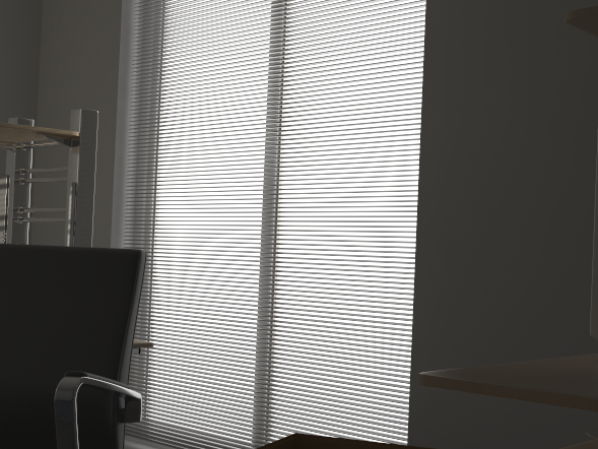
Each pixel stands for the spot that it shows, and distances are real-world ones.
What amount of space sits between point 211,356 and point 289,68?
1.38m

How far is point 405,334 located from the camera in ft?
11.3

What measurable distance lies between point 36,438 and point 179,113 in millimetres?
2589

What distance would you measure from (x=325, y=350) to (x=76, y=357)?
1657mm

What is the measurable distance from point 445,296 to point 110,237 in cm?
216

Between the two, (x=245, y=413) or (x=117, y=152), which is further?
(x=117, y=152)

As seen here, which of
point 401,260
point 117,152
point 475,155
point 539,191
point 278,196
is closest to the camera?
point 539,191

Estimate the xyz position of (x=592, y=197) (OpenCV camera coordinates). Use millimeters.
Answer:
(951, -88, 2857)

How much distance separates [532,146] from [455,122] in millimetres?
344

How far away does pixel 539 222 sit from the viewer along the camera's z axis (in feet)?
9.81

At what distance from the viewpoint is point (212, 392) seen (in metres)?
4.23

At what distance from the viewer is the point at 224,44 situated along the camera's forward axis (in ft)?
14.3

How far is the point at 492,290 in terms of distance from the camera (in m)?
3.10

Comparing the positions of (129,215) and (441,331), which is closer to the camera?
(441,331)

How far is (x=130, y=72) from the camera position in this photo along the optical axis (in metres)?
4.86

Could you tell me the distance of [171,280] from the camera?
451 cm

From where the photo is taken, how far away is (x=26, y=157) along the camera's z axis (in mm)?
3793

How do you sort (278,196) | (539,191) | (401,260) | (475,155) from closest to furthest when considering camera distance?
(539,191), (475,155), (401,260), (278,196)

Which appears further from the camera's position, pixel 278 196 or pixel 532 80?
pixel 278 196

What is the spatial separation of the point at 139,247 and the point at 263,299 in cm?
88

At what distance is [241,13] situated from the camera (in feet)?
14.6

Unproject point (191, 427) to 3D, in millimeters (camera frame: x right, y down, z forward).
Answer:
(-510, 965, 4321)

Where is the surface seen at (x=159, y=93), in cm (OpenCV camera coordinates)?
(-73, -69, 486)
